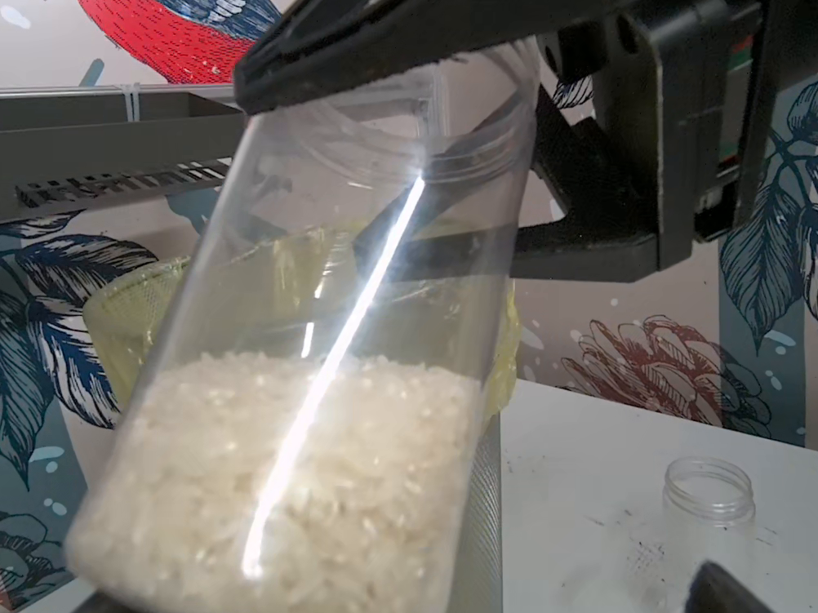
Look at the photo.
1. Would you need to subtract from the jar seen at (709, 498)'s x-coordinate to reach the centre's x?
yes
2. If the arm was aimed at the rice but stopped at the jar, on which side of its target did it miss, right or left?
right
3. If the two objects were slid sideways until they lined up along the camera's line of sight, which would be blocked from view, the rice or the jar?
the jar
